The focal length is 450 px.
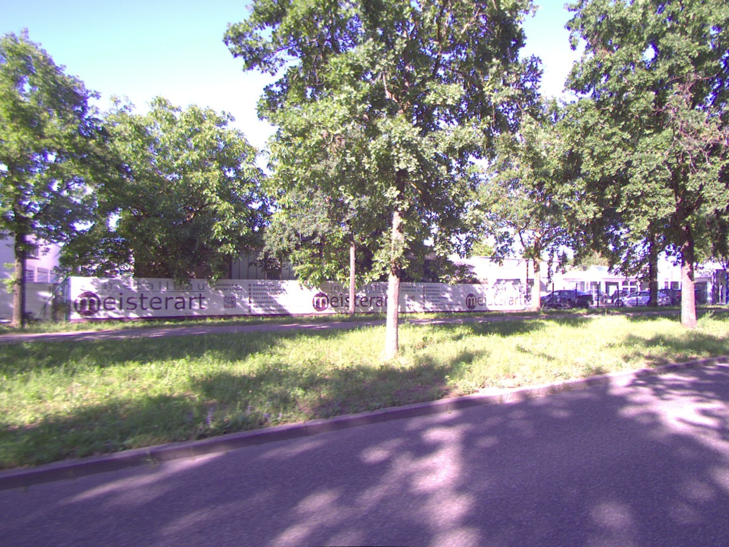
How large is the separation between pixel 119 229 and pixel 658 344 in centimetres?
2026

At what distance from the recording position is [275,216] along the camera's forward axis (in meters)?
22.2

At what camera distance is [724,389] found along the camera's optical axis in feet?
21.5

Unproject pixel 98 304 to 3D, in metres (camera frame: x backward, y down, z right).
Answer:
(-17.99, 1.20, -10.63)

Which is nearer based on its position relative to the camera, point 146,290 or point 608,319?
point 608,319

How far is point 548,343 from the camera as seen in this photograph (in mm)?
10393

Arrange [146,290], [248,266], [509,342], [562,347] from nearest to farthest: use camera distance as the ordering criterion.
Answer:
[562,347] < [509,342] < [146,290] < [248,266]

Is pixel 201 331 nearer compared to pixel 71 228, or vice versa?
pixel 201 331

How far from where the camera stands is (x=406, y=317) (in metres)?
15.2

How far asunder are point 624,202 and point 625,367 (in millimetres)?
6727

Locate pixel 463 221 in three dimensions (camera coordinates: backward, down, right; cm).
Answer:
(-970, -108, 213)

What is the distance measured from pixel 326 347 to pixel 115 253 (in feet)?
44.8

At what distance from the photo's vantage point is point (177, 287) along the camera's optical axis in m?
19.4

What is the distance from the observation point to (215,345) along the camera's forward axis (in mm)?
9232

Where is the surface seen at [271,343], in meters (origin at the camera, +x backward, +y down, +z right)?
(-9.66, 1.46, -2.00)

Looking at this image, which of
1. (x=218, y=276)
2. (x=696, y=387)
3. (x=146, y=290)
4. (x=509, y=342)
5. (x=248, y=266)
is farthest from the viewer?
(x=248, y=266)

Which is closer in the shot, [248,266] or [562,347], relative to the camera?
[562,347]

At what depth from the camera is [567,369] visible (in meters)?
7.42

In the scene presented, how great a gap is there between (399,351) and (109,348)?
19.2 feet

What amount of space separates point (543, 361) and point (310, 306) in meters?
15.5

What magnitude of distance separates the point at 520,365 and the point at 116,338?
8872 millimetres

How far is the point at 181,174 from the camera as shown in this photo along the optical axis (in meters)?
20.8

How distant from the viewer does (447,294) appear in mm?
26471
